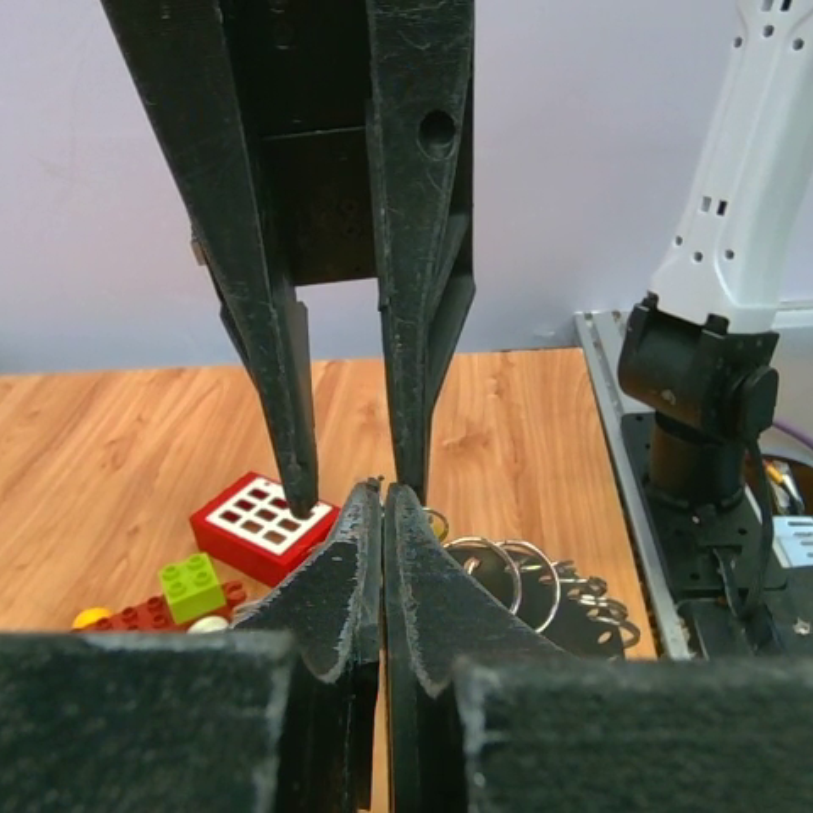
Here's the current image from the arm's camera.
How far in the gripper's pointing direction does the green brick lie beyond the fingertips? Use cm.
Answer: approx. 11.5cm
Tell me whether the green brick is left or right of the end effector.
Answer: left
